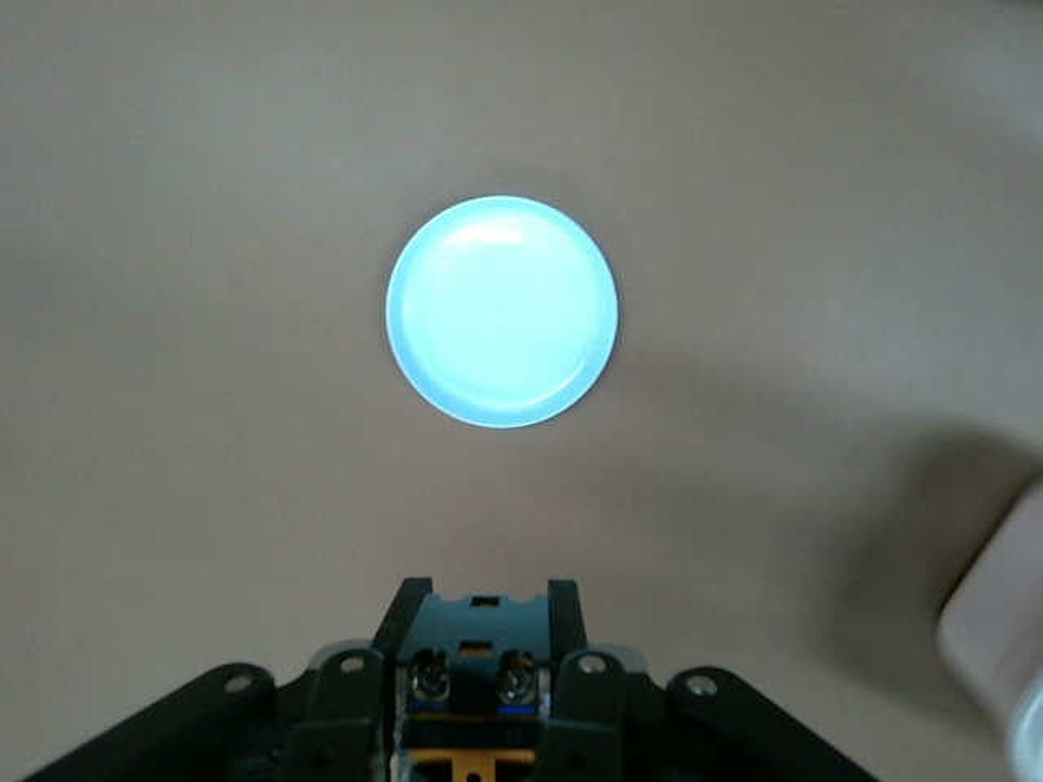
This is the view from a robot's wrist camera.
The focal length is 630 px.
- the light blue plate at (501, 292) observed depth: 0.517 meters
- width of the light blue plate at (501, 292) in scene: 0.187 meters
